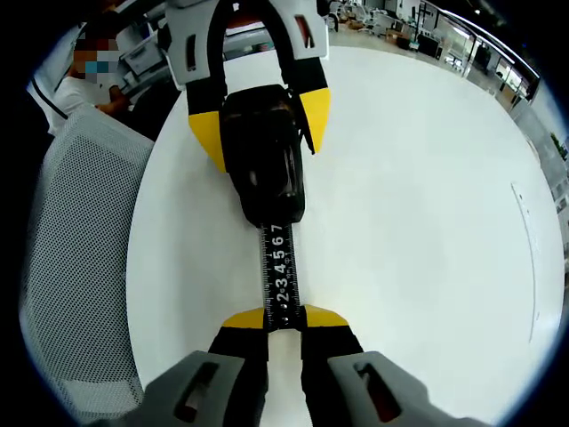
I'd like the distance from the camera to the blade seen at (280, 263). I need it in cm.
12.3 cm
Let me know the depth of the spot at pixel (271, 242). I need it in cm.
12.7 cm
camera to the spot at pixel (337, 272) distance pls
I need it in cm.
13.1 cm
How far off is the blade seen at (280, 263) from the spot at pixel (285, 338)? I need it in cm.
5.6 cm
